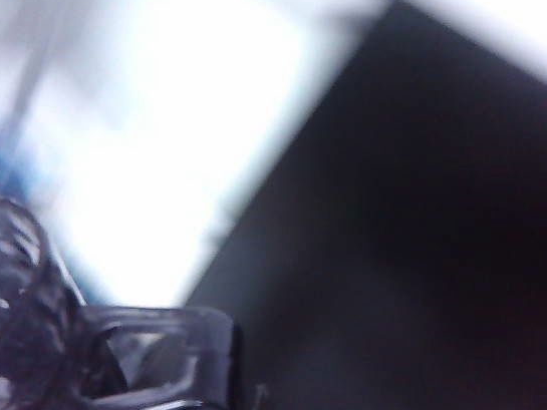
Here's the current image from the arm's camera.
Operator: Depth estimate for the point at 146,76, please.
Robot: Looks like 0.540 meters.
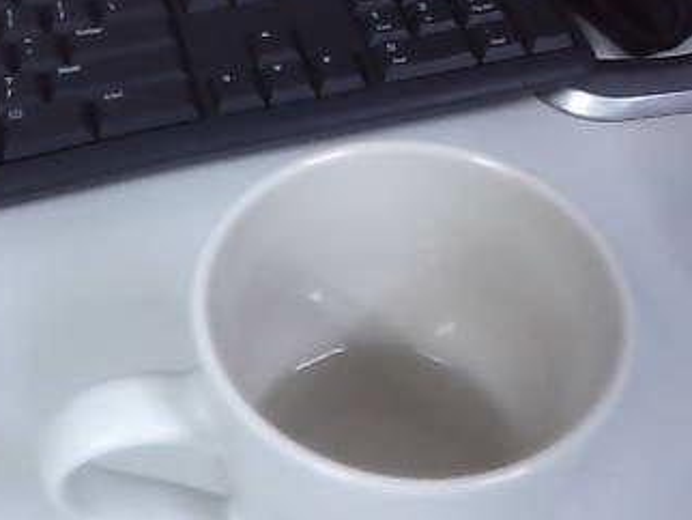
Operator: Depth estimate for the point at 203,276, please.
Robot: Looks like 0.189 meters.
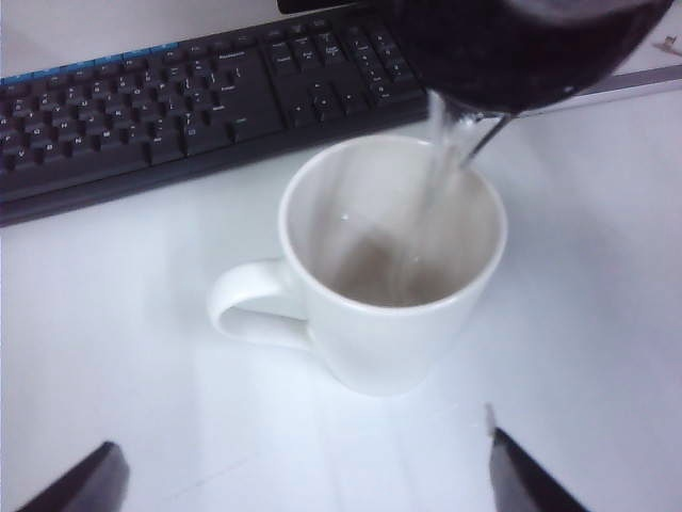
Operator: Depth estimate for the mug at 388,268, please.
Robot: Looks like 0.273 meters.
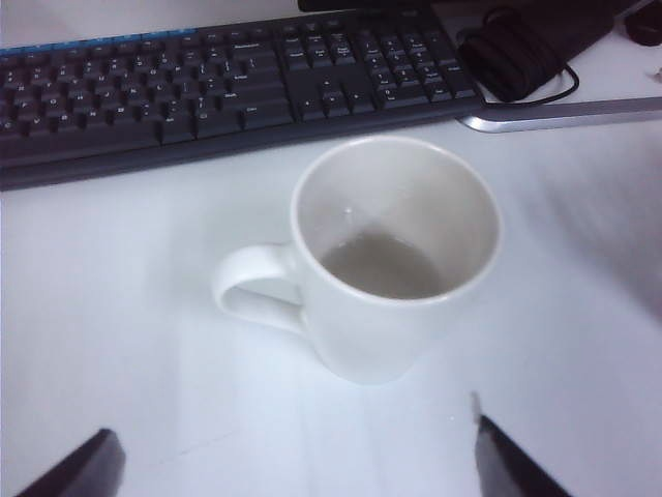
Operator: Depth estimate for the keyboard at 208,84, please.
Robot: Looks like 0.363 meters.
